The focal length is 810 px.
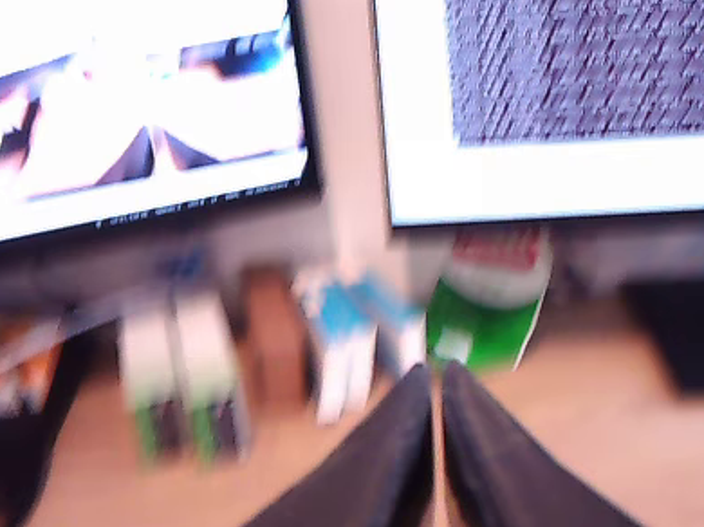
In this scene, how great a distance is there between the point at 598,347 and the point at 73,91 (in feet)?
1.319

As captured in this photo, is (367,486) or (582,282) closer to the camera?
(367,486)

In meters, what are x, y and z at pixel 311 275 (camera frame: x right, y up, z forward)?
(-0.032, -0.009, 0.649)

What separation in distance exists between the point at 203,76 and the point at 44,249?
0.147 m

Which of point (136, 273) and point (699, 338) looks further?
point (136, 273)

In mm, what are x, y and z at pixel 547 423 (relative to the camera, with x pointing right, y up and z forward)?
(125, -102, 521)

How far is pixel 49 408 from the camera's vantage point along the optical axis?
1.861 ft

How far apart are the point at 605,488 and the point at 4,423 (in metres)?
0.374

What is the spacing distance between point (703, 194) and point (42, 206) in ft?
1.356

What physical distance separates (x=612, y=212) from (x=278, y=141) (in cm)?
23.4

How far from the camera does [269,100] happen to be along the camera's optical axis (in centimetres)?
56.4

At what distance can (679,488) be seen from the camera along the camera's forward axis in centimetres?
45.1

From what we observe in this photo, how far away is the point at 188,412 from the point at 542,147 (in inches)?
10.75

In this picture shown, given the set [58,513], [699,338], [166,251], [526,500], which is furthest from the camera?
[166,251]

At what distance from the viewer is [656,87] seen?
0.493m

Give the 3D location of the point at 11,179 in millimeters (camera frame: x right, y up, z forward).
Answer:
(-201, 51, 502)

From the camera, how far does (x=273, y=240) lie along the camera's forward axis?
2.231 ft

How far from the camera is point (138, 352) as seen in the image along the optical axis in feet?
1.832

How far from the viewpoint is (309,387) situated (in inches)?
22.85

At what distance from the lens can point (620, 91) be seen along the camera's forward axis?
1.628ft

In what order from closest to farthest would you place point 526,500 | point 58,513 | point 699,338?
1. point 526,500
2. point 58,513
3. point 699,338

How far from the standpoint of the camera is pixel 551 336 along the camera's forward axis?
0.625 m

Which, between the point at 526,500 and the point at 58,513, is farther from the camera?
the point at 58,513
